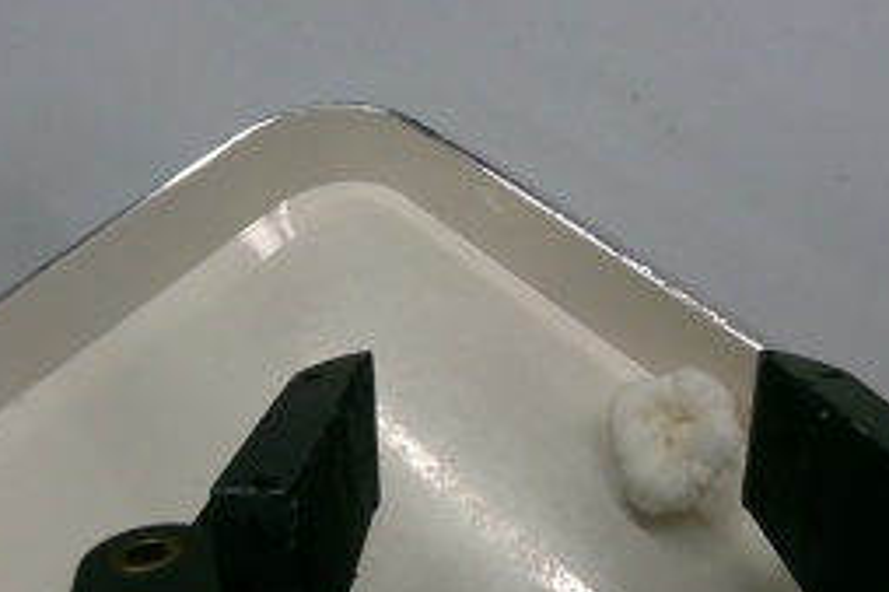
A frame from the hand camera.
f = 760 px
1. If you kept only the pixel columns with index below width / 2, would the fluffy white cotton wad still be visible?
No
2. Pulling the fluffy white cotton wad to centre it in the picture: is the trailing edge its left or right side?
Right
